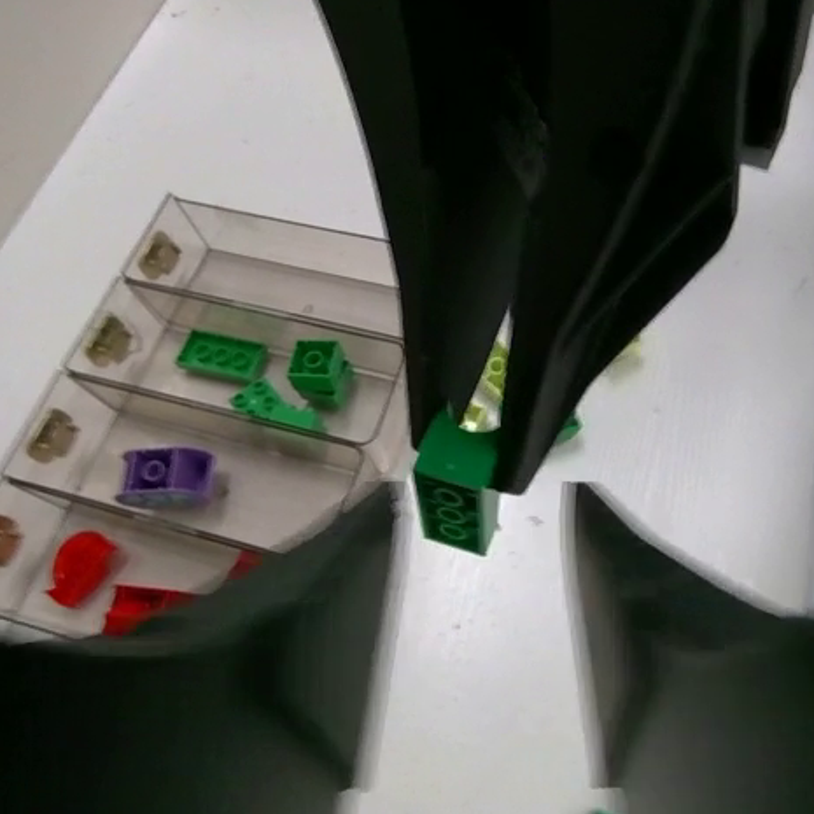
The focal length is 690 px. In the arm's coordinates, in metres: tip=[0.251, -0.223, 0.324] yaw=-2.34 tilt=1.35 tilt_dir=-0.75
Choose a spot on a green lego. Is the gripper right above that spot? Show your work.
Green lego: pixel (210, 354)
Going straight down, the gripper lands at: (478, 495)
Gap right in the image ≈ -0.240 m
Gap up in the image ≈ 0.227 m
Image right, in the arm's axes = (cos(yaw), sin(yaw)) = (cos(-2.34), sin(-2.34)) = (-0.696, -0.718)
Image up, in the arm's axes = (-sin(yaw), cos(yaw)) = (0.718, -0.696)
Move = gap right × image right + gap up × image up = -0.240 × (-0.696, -0.718) + 0.227 × (0.718, -0.696) = (0.330, 0.014) m
Goal = tip + move = (0.251, -0.223) + (0.330, 0.014) = (0.581, -0.209) m
Distance to move = √(0.330² + 0.014²) = 0.330 m
Lined up (within 0.02 m)? 0.330 ≥ 0.02, so no
